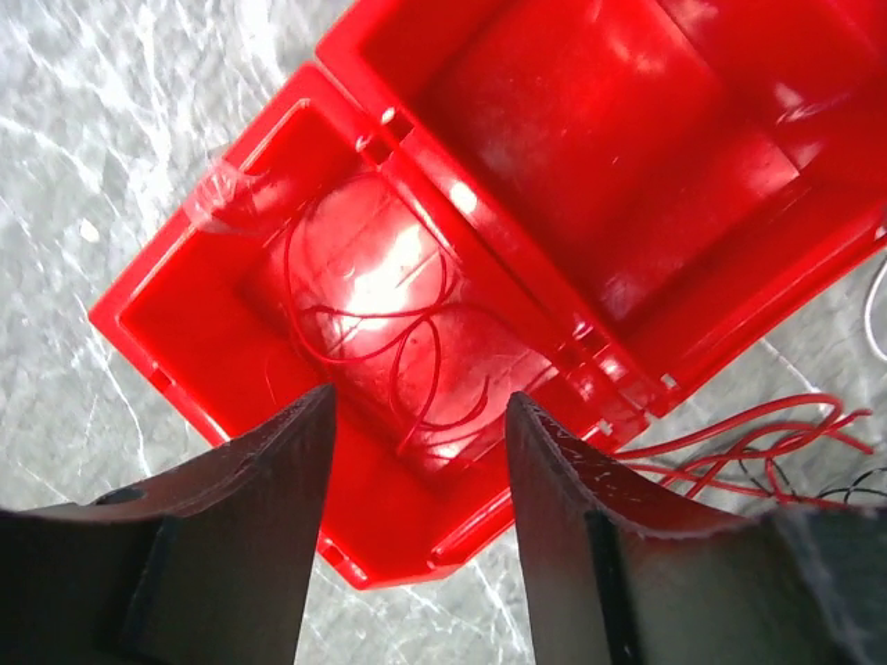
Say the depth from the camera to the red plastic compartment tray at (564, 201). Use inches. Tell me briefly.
About 9.3 in from the camera.
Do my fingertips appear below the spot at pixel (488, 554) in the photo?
No.
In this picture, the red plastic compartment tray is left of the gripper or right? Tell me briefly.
I'd say right.
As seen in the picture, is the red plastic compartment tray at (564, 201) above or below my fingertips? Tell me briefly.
The red plastic compartment tray at (564, 201) appears above the fingertips in the picture.
